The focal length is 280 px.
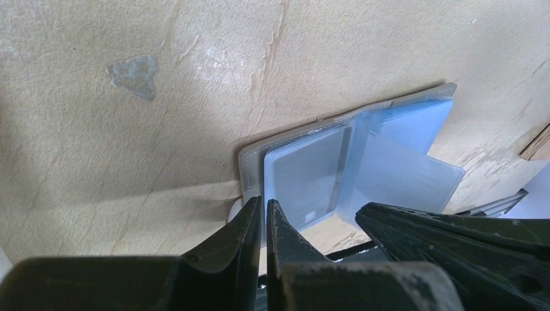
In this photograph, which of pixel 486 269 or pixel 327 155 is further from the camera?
pixel 327 155

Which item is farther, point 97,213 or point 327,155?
point 327,155

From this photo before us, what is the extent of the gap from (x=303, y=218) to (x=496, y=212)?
646 mm

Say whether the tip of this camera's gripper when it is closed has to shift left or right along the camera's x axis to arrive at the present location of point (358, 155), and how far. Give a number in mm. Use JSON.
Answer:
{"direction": "right", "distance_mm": 60}

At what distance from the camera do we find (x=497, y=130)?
1.013 feet

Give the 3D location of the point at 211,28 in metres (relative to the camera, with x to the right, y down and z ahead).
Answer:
(-0.025, -0.047, 0.100)

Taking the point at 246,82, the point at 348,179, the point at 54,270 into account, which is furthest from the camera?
the point at 348,179

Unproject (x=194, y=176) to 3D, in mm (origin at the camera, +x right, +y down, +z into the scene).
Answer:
(-43, 9, 141)

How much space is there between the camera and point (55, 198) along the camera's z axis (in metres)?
0.113

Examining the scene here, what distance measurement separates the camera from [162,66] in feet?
0.330

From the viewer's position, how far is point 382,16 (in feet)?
0.438

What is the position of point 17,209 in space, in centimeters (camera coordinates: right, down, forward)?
(-10.3, 2.0, 10.8)

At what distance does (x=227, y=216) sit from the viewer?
0.175 metres

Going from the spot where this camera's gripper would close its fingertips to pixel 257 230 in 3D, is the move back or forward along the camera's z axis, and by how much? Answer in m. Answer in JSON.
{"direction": "back", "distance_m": 0.024}

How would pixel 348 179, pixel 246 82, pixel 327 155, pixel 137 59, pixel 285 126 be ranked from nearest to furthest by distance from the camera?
pixel 137 59, pixel 246 82, pixel 285 126, pixel 327 155, pixel 348 179

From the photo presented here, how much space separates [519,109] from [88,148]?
0.388 meters

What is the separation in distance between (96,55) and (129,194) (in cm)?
6.5

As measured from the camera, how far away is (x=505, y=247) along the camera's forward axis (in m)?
0.126

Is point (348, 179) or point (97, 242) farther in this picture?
point (348, 179)

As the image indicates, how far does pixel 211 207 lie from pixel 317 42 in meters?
0.106

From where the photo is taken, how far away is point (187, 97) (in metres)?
0.113

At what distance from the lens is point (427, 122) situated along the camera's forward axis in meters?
0.181

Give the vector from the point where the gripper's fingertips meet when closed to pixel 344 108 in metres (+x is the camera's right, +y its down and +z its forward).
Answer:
(0.046, -0.053, 0.014)

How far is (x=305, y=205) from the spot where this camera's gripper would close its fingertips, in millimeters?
56

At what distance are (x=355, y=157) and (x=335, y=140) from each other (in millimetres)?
23

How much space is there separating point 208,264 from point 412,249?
0.400ft

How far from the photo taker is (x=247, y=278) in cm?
8.8
